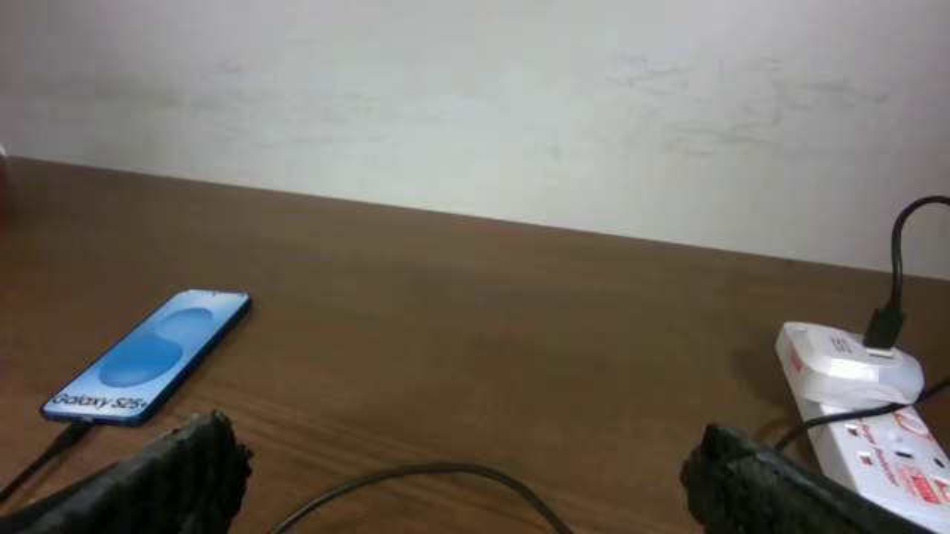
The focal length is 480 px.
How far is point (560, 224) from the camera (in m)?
0.627
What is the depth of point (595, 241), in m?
0.598
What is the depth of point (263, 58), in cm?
64.0
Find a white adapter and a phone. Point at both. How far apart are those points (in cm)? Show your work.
White adapter: pixel (879, 453), depth ≈ 28.1 cm
Phone: pixel (123, 386), depth ≈ 34.1 cm
Gap in the image plane ≈ 48.9 cm
Depth gap = 34.1 - 28.1 = 6.0 cm
Distance = √(gap in the image plane² + depth gap²) = √(48.9² + 6.0²) = 49.3 cm
